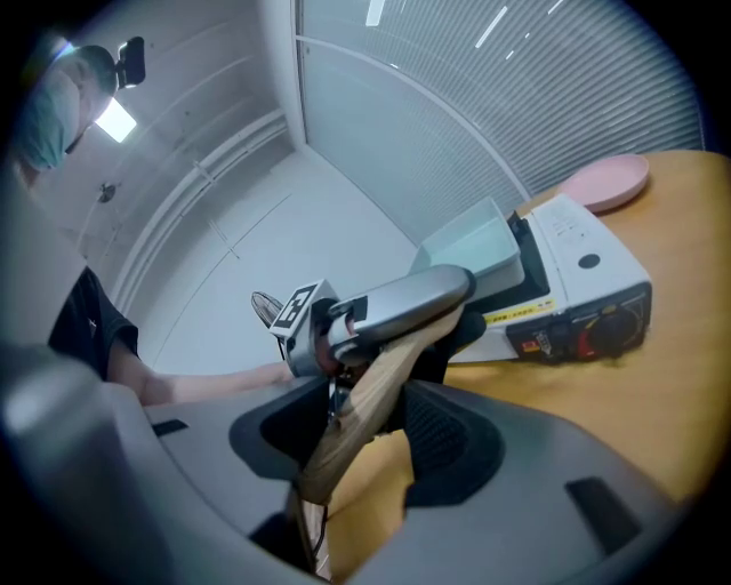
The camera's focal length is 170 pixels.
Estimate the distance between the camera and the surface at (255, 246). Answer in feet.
It's 5.2 ft away.
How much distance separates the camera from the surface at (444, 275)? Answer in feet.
0.3 ft from the camera.
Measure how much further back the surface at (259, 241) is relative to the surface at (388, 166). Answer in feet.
Approximately 1.8 ft.
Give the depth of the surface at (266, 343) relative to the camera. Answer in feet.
5.1 ft, roughly.
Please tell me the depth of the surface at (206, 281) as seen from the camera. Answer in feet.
Approximately 4.9 ft.
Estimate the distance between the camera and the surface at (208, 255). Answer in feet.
About 4.9 ft from the camera.
